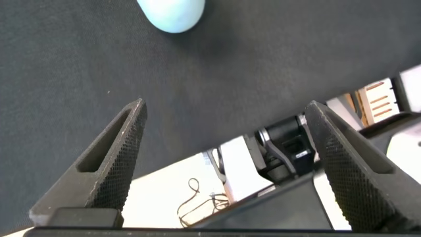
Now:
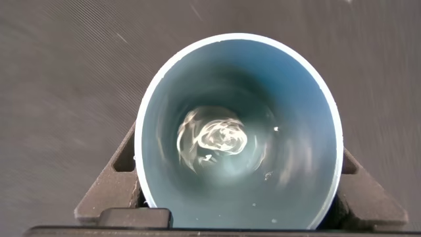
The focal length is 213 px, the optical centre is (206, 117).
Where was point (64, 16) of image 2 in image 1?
out of view
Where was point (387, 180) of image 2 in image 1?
[286, 10]
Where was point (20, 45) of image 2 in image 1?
out of view
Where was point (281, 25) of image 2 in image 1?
out of view
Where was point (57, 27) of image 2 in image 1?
out of view
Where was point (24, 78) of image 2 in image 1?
out of view
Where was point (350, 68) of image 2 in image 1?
out of view
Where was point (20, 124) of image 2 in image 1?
out of view
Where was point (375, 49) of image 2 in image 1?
out of view
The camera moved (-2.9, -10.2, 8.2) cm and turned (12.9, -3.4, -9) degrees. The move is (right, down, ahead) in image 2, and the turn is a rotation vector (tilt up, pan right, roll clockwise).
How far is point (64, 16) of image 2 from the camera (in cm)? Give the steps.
Same point in image 1: out of view, so can't triangulate
Estimated depth: about 19.4 cm
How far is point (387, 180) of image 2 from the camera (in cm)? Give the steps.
Same point in image 1: (286, 10)
Lens distortion: small
Corrected for the turn = (286, 10) rotated by (-12.9, 3.4, 9) degrees = (306, 76)
Parallax in y = 76 - 180 = -104 px
Pixels from centre = 76 - 117 = -41 px
Depth = (focal length * move down - pixels from centre * move ahead) / parallax = (213 * (-10.2) - (-41) * 8.2) / (-104) = (-2172.6 - (-336.2)) / (-104) = -1836.4 / (-104) = 17.7 cm
